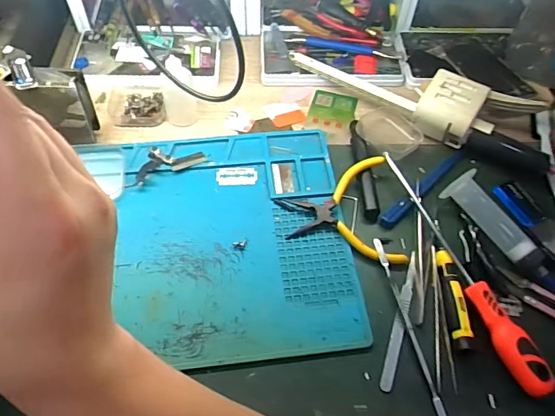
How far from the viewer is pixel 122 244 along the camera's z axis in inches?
17.49

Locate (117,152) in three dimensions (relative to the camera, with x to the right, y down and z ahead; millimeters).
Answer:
(-166, -58, 486)

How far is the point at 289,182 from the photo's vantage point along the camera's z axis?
490 mm

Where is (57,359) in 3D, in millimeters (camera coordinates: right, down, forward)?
(-88, 61, 187)

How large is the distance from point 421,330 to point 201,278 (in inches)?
7.81

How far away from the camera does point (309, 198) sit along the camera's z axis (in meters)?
0.477

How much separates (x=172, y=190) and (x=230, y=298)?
13.4cm

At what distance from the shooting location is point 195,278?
425mm

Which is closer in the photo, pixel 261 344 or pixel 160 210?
pixel 261 344

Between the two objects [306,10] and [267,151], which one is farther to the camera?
[306,10]

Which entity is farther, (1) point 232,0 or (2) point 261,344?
(1) point 232,0

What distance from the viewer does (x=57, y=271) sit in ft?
0.564

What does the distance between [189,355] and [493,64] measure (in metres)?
0.535

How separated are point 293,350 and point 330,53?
394 mm

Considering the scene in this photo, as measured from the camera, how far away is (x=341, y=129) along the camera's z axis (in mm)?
540

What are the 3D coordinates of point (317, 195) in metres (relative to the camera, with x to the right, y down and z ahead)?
(0.040, -0.013, 0.477)

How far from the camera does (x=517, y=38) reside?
58.6 centimetres

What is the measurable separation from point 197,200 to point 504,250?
29.8 cm

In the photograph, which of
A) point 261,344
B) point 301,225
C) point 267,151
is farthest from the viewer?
point 267,151

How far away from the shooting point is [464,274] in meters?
0.404

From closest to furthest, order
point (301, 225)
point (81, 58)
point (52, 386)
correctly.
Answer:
point (52, 386)
point (301, 225)
point (81, 58)

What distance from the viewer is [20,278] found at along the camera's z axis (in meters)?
0.168

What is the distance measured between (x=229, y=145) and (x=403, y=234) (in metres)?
0.207
